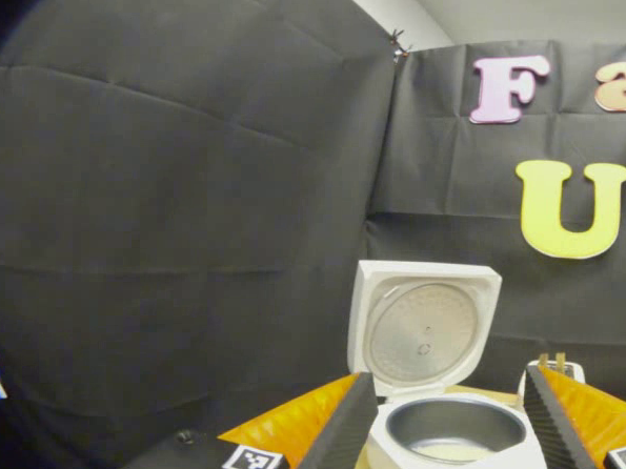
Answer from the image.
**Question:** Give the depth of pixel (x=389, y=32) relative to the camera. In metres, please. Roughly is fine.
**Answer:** 1.38m.

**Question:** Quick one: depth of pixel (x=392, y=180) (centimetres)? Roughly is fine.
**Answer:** 122cm.

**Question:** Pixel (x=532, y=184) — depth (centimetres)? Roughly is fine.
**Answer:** 84cm.

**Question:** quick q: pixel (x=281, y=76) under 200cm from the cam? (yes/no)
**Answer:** Yes.

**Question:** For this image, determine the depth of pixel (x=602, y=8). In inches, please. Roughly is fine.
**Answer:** 50in.

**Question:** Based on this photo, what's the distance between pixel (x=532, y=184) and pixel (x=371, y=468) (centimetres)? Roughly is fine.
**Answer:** 96cm.

